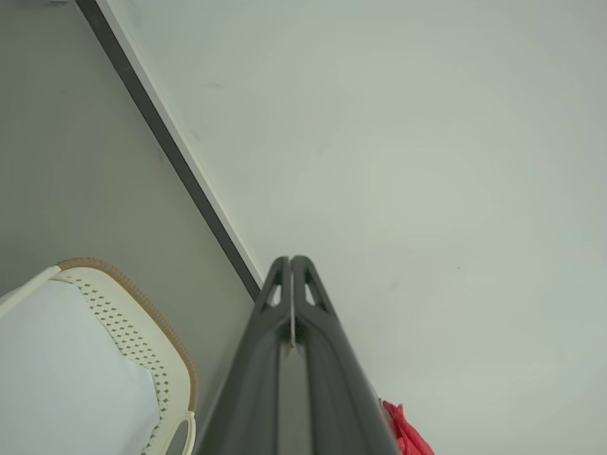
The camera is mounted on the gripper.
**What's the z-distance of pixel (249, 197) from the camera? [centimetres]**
About 78.1 centimetres.

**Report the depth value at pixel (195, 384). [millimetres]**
About 452 millimetres.

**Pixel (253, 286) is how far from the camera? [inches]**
About 36.4 inches.

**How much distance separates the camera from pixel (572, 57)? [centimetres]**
About 55.1 centimetres.

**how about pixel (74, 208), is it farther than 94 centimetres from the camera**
No.

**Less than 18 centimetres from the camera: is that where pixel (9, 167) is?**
No.

